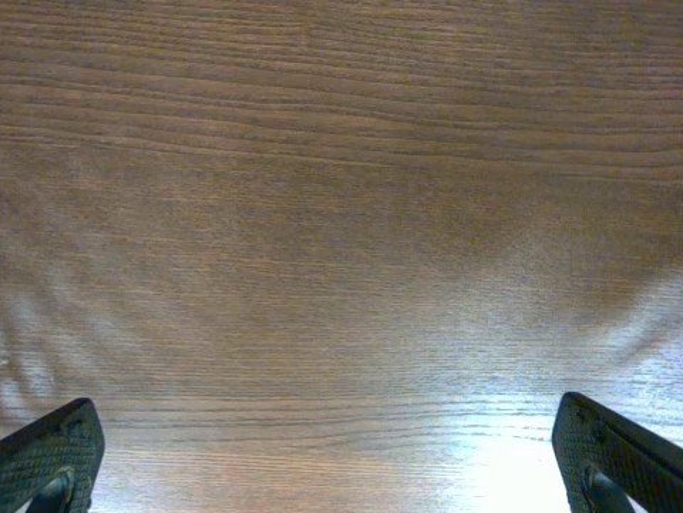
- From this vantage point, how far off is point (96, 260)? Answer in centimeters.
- Somewhere near 24.1 cm.
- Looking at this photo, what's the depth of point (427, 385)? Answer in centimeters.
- 26.9 cm, roughly.
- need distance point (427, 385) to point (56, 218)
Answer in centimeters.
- I get 22.2 cm.
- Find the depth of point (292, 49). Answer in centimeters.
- Roughly 21.7 cm from the viewpoint.
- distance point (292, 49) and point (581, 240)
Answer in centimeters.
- Best guess: 17.8 cm.
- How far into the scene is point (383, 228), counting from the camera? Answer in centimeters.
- The depth is 24.2 cm.
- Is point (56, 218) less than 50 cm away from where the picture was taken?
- yep
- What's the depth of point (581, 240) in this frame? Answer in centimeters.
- 24.8 cm, roughly.
